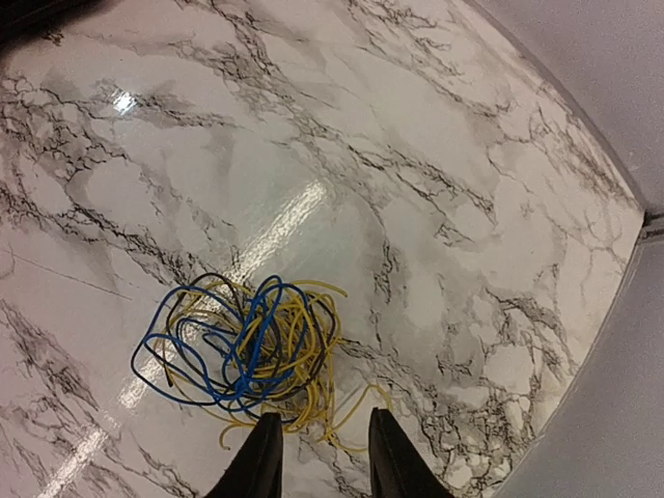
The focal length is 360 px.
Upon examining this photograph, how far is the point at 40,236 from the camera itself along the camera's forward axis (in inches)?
8.20

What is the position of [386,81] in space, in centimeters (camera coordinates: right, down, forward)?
(5.0, -13.2, 26.3)

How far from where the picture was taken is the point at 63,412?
196mm

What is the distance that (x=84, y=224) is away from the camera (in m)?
0.21

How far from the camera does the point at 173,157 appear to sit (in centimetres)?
23.1

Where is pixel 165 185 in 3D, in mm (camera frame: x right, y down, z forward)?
(-109, -42, 228)

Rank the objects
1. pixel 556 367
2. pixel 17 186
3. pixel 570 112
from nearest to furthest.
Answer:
pixel 17 186
pixel 556 367
pixel 570 112

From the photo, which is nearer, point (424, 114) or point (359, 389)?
point (359, 389)

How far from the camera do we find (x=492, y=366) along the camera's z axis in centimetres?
24.9

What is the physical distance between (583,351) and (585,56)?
297mm

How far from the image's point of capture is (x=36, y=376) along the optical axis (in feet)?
0.64

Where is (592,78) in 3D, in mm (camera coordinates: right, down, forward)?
(289, -180, 278)

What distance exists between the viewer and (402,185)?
254 millimetres

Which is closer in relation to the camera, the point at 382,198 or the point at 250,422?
the point at 250,422

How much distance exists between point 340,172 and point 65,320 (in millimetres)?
225

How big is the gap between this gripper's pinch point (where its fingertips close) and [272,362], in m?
0.13

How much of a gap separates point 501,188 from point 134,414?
329 millimetres

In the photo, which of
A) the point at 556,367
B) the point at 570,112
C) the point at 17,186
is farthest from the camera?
the point at 570,112

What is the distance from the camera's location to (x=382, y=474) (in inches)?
3.12

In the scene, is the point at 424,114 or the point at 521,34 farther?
the point at 521,34

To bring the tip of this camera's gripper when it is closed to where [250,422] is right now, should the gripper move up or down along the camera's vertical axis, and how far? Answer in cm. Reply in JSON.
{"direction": "down", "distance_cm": 6.7}

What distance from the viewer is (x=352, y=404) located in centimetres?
23.0

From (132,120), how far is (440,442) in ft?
1.10

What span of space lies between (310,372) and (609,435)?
0.941ft

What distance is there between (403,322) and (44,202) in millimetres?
281

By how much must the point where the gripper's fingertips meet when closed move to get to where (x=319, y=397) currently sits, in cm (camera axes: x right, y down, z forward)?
(-0.4, 5.0, 13.3)

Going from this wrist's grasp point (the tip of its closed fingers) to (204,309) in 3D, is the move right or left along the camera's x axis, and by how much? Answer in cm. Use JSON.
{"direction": "left", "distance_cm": 7.9}
